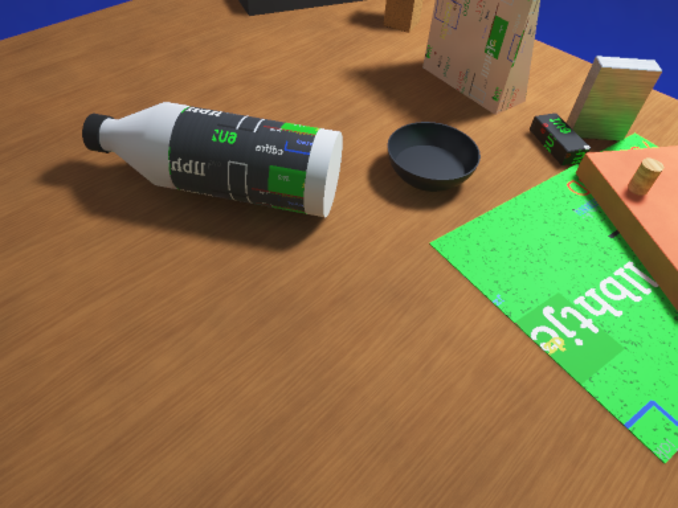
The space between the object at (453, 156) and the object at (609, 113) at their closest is 12 centimetres.
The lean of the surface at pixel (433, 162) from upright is 90°.
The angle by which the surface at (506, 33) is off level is 90°.
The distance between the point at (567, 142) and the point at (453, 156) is 11 centimetres.
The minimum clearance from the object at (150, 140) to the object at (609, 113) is 24 centimetres.
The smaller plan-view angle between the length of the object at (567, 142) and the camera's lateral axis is 73°.
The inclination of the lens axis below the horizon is 49°.
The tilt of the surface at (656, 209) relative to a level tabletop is 0°.
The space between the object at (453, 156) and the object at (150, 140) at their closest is 4 centimetres.
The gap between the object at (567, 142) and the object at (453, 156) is 8 centimetres.
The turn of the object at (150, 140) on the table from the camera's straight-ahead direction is 82°.
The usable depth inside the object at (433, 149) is 2 centimetres.
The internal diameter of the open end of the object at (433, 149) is 8 centimetres.
